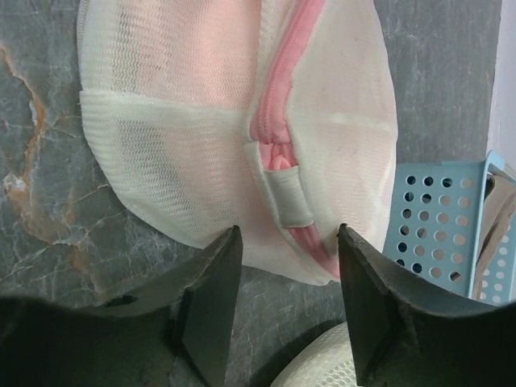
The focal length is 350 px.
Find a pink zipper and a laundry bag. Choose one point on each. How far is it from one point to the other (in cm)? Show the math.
Pink zipper: pixel (270, 131), depth ≈ 11.9 cm
Laundry bag: pixel (236, 96), depth ≈ 12.7 cm
Offset in the image plane ≈ 1.9 cm
Depth offset = 12.7 − 11.9 = 0.8 cm
Total distance = √(offset in the image plane² + depth offset²) = √(1.9² + 0.8²) = 2.1 cm
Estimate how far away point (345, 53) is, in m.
0.139
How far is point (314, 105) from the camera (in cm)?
12.9
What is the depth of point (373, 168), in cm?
16.1
